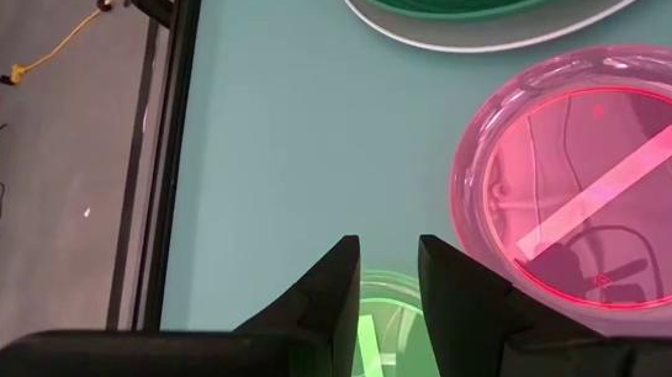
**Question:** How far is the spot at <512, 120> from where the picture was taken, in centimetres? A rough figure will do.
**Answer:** 23 cm.

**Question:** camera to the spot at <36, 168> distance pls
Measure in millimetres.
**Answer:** 2140 mm.

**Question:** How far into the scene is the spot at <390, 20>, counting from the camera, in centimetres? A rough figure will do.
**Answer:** 27 cm.

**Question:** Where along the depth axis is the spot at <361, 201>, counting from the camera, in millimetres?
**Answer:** 273 mm.

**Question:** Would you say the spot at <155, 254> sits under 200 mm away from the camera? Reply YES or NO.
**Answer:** NO.

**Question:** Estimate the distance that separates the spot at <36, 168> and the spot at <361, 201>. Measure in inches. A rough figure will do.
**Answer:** 97 in.

